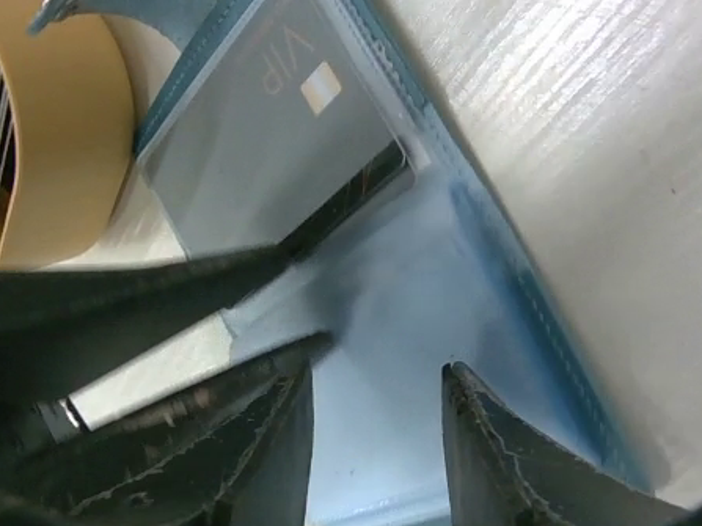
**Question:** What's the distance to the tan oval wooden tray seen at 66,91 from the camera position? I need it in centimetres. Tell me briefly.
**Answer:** Approximately 19.8 cm.

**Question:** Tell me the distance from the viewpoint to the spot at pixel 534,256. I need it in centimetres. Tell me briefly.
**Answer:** Roughly 14.9 cm from the viewpoint.

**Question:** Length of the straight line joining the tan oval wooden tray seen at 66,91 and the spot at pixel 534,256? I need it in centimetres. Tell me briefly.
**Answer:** About 13.9 cm, straight-line.

